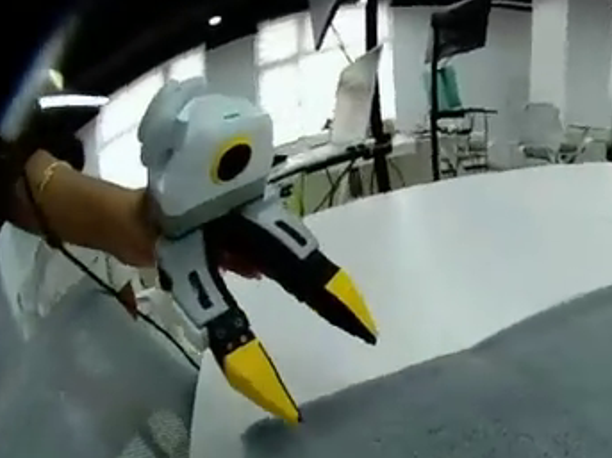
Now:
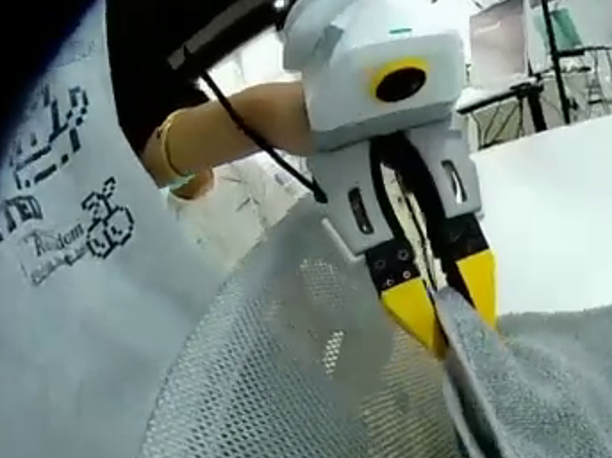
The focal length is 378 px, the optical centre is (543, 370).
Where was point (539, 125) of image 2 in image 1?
[383, 186]
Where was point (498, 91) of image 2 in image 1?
[338, 152]
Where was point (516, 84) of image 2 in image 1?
[354, 145]
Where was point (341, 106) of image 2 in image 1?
moved
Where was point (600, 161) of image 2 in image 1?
[390, 230]
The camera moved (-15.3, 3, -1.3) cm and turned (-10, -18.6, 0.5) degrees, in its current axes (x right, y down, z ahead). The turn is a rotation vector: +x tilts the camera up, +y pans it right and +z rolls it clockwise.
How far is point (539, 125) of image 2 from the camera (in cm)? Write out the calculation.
Match in image 1: (383, 186)
Lens distortion: too large to triangulate
Depth by eye ≈ 91.7 cm
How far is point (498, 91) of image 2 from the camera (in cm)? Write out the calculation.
Match in image 1: (338, 152)
Lens distortion: too large to triangulate
Depth by eye ≈ 68.1 cm
